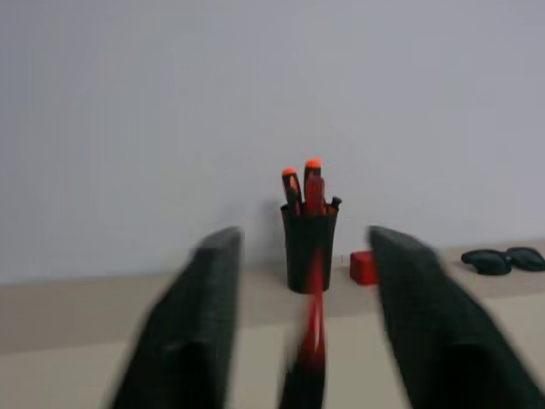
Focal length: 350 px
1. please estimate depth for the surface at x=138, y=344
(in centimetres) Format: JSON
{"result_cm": 6.4}
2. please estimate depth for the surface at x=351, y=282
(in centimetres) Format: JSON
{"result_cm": 53.9}
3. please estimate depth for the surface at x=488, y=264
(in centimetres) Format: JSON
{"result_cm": 55.9}
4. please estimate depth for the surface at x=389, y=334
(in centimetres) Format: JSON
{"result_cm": 8.4}
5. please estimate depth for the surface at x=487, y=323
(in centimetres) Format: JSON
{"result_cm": 6.6}
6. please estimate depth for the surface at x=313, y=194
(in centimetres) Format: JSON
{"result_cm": 47.0}
